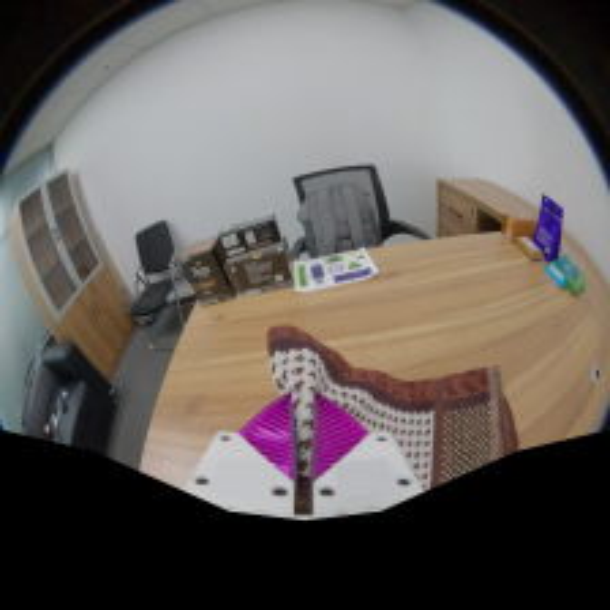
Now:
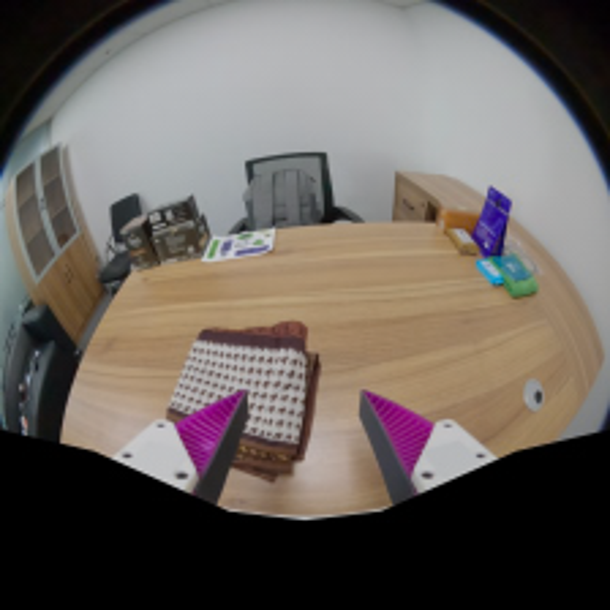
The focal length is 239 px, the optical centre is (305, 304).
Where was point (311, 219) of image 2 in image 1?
[374, 235]
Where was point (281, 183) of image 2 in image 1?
[339, 200]
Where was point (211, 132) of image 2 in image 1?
[240, 150]
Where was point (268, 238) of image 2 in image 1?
[363, 260]
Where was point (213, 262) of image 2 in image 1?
[311, 292]
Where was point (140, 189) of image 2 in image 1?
[167, 216]
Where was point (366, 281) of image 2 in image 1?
[481, 299]
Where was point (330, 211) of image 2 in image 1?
[387, 225]
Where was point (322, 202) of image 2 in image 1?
[378, 217]
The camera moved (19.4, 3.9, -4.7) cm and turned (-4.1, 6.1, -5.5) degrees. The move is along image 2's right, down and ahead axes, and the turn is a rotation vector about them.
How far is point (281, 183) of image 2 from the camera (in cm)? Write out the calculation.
In image 1: (339, 200)
Lens distortion: too large to triangulate
Depth by eye ≈ 96.8 cm
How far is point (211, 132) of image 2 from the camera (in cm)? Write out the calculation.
In image 1: (240, 150)
Lens distortion: too large to triangulate
Depth by eye ≈ 121.4 cm
